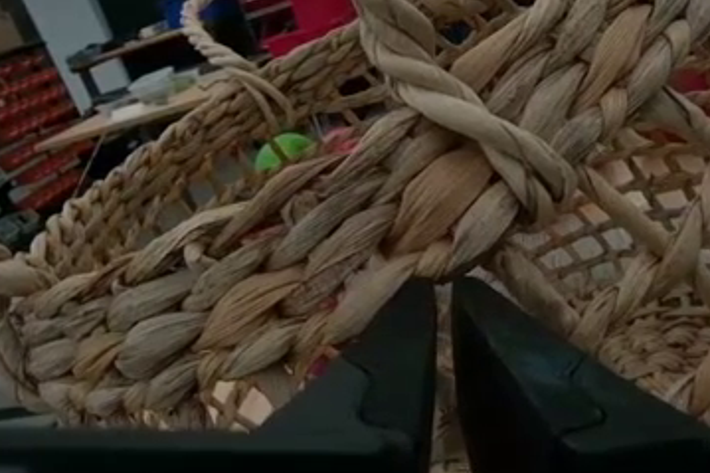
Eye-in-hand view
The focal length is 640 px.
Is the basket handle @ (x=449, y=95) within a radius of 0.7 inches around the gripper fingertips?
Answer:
Nope.
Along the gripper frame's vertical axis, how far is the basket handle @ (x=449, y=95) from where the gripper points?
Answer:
Up 1.3 inches.
